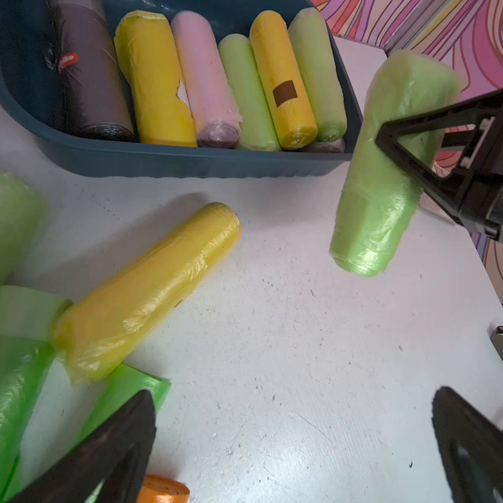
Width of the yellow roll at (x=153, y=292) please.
45 millimetres
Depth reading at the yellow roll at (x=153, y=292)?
204 millimetres
